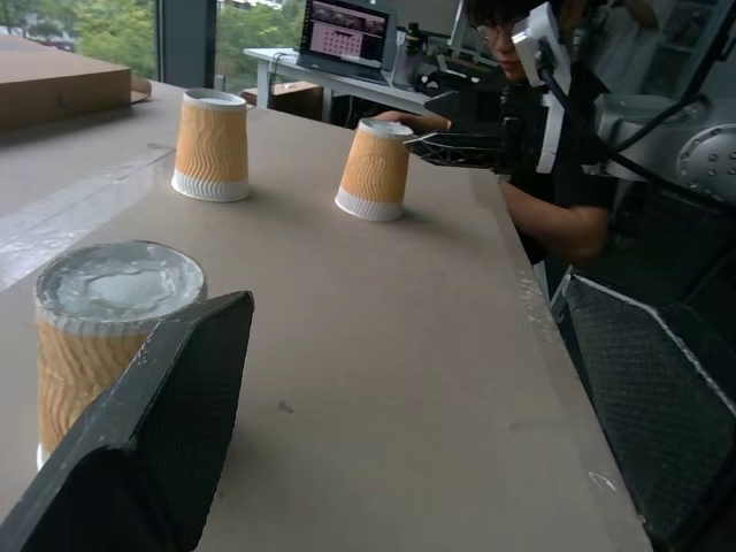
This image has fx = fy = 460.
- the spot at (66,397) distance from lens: 14.4 cm.
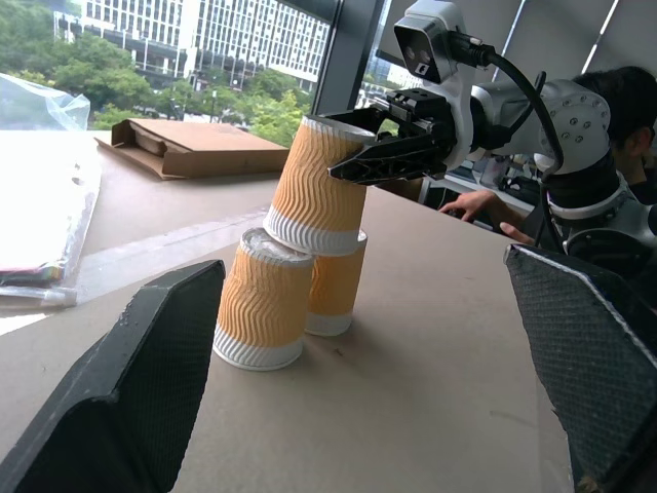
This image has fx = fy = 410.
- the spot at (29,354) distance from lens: 23.1 cm.
